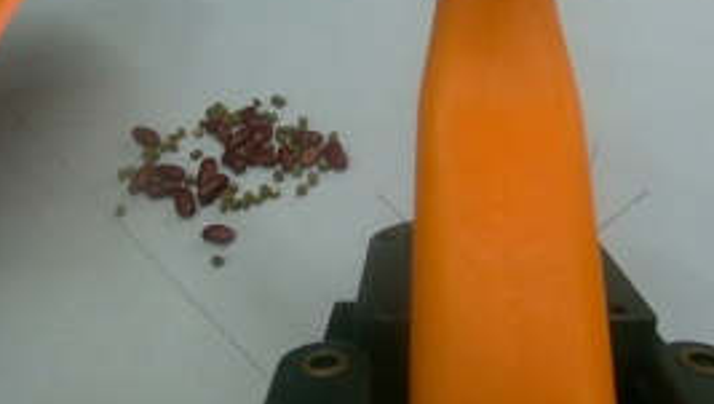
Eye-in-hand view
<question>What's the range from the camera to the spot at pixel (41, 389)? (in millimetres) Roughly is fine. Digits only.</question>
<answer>220</answer>
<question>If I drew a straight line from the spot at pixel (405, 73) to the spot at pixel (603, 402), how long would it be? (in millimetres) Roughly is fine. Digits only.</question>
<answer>244</answer>
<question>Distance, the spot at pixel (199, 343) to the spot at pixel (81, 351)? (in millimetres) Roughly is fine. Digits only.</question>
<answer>45</answer>
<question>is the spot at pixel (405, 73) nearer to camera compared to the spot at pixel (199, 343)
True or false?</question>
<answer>false</answer>
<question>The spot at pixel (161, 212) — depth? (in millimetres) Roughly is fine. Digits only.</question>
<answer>262</answer>
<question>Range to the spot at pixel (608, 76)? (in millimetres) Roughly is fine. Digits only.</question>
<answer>269</answer>
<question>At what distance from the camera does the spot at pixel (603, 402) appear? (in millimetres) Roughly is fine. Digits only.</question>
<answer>63</answer>
